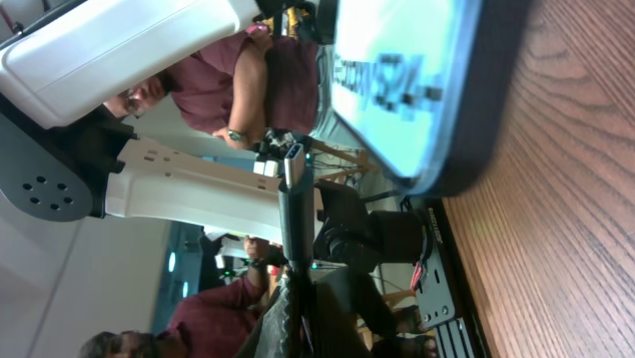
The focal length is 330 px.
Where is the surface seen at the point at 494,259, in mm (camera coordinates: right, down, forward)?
(172, 78, 317)

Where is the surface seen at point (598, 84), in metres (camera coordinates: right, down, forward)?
(0.200, -0.067, 0.232)

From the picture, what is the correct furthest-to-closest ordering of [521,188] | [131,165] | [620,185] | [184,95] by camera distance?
[184,95] → [521,188] → [131,165] → [620,185]

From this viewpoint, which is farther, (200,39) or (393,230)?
(393,230)

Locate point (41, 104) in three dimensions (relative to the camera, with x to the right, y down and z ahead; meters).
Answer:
(-0.191, -0.051, 0.221)

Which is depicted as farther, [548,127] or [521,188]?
[521,188]

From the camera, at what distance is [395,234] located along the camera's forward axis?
35.7cm

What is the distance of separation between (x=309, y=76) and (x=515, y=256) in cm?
91.0

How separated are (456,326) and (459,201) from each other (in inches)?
5.31

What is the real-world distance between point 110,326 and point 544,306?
466.6cm

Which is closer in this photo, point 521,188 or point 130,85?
point 130,85

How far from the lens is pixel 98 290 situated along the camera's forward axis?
3.798m

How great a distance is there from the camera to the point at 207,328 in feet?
5.045

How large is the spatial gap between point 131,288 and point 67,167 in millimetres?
4572

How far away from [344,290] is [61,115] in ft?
3.673

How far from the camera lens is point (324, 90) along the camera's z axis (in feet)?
3.691

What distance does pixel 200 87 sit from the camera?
114.2cm

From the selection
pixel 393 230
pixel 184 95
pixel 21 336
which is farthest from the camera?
pixel 21 336

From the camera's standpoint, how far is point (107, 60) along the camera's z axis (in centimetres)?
21.3

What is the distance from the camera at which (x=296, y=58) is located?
1.067 metres

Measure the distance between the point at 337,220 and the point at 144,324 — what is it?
4.618 metres

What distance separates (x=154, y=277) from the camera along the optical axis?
4.246 meters

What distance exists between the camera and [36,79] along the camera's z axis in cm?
21.1
